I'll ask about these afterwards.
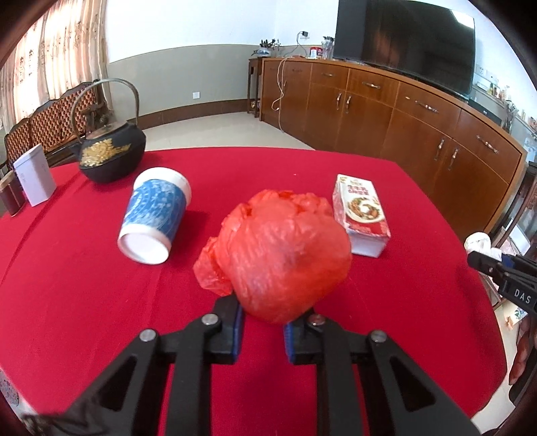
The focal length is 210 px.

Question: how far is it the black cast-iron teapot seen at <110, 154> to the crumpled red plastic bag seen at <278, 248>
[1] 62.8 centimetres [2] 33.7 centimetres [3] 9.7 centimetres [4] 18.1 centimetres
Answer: [2] 33.7 centimetres

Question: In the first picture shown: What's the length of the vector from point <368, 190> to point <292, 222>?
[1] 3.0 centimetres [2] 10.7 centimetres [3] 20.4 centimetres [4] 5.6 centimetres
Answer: [3] 20.4 centimetres

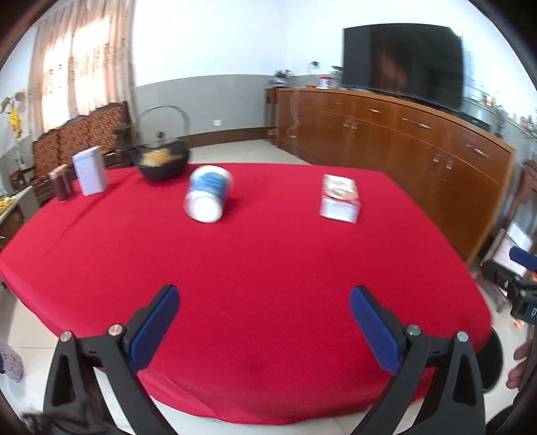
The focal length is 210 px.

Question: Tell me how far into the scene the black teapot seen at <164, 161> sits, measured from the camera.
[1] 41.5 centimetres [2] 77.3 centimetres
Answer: [1] 41.5 centimetres

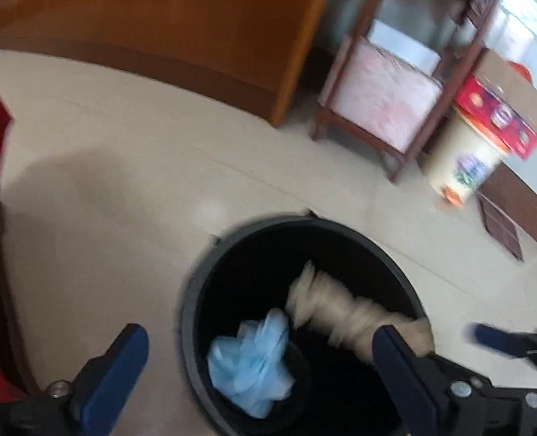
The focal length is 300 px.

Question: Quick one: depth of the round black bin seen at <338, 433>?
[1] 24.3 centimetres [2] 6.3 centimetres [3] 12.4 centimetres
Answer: [1] 24.3 centimetres

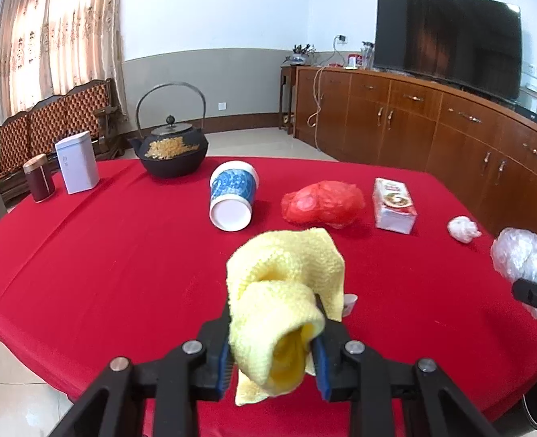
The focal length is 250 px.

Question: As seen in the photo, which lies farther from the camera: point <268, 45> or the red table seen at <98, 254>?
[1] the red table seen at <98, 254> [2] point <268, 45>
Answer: [2] point <268, 45>

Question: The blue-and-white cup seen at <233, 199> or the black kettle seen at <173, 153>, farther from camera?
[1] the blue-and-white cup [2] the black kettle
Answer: [2] the black kettle

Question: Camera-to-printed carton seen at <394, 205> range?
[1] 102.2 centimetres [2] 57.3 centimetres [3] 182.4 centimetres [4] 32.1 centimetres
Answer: [4] 32.1 centimetres

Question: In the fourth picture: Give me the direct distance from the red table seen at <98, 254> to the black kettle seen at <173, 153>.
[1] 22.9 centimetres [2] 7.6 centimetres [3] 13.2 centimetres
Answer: [1] 22.9 centimetres

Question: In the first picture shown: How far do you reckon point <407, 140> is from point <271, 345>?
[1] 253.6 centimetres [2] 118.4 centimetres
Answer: [2] 118.4 centimetres

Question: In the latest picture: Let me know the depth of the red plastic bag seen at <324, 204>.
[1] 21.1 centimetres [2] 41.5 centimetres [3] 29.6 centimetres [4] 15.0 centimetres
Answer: [3] 29.6 centimetres

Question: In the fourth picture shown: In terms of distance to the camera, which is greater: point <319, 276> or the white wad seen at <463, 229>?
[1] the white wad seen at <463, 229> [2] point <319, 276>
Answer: [1] the white wad seen at <463, 229>

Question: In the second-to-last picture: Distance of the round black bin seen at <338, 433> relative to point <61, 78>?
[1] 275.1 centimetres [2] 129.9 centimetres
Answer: [2] 129.9 centimetres

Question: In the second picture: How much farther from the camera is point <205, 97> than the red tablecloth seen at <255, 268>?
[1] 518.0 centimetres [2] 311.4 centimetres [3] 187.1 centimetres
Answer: [3] 187.1 centimetres

